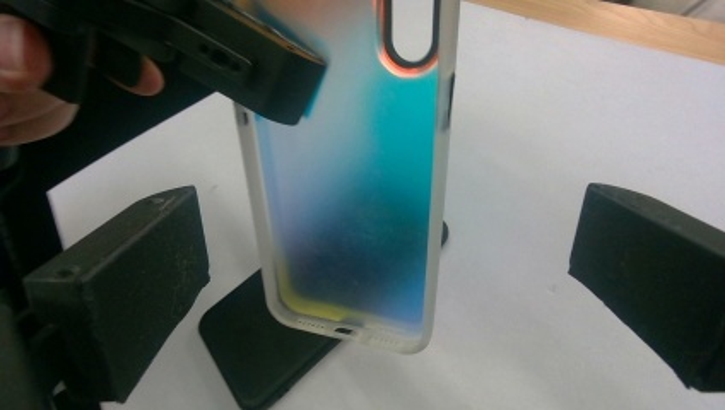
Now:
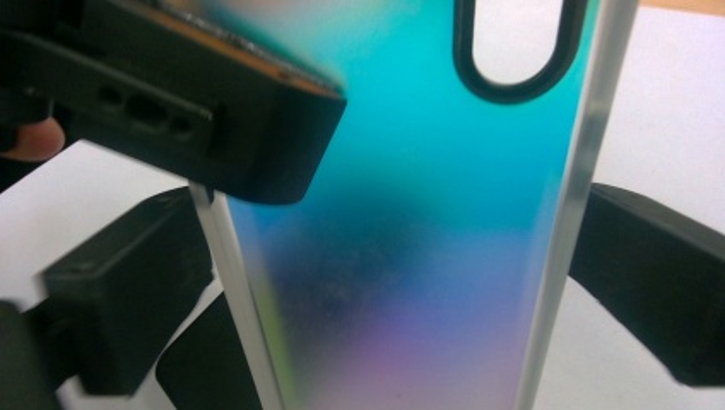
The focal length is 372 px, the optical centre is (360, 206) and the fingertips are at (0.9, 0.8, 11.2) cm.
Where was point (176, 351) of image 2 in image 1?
[215, 312]
